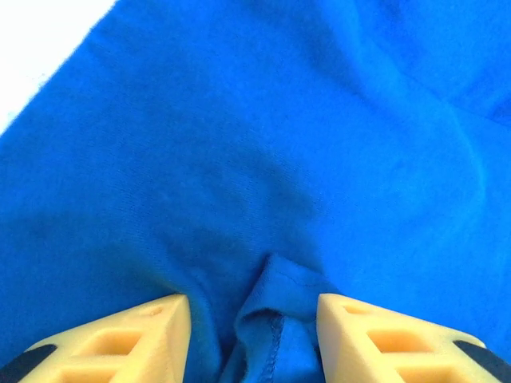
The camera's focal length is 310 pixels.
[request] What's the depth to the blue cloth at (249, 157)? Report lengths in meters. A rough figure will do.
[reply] Roughly 0.09m.
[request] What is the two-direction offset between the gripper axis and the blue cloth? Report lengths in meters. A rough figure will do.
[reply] Jog 0.00m to the left and 0.04m up.
